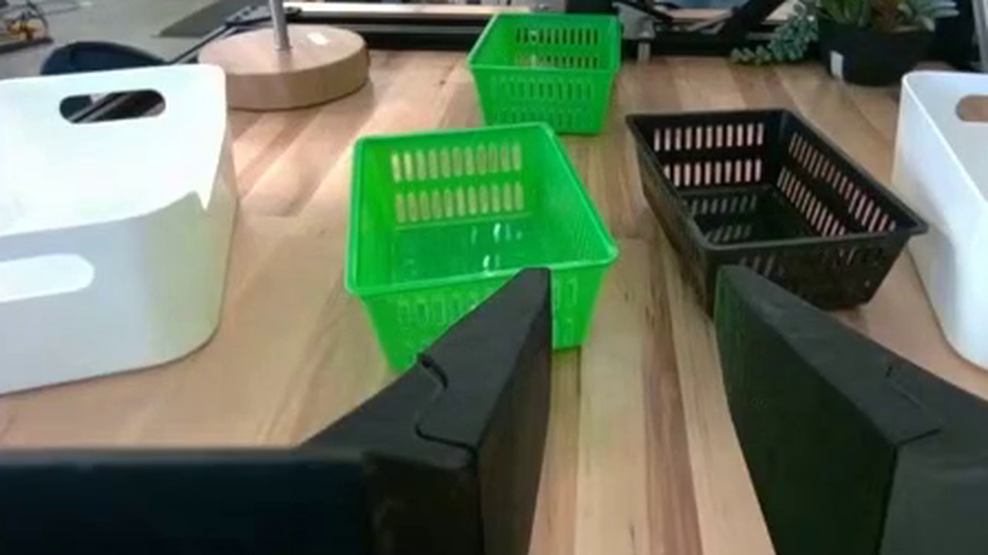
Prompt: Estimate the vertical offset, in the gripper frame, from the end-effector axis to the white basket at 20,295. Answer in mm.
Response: Down by 90 millimetres.

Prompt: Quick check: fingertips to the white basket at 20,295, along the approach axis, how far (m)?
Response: 0.162 metres.

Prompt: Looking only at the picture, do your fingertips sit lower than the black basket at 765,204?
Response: Yes.

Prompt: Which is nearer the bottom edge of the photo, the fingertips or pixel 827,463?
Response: Pixel 827,463.

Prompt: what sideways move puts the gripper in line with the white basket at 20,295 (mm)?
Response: Left by 242 millimetres.

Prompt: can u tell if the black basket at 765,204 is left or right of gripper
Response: Right.

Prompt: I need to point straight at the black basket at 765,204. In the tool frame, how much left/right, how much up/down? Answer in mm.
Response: Right by 112 millimetres; down by 121 millimetres.

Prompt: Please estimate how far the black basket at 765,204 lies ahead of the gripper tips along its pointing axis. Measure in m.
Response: 0.340 metres.

